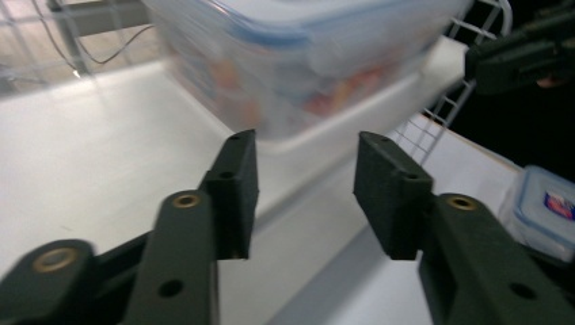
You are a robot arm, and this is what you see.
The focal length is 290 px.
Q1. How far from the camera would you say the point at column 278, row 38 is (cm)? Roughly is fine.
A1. 12 centimetres

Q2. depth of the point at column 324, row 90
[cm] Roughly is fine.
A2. 16 centimetres

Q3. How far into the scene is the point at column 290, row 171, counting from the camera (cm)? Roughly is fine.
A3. 15 centimetres

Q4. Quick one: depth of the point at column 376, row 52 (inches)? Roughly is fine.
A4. 7 inches

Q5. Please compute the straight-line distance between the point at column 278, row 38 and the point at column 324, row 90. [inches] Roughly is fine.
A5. 2 inches

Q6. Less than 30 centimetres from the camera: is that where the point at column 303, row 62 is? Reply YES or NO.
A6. YES

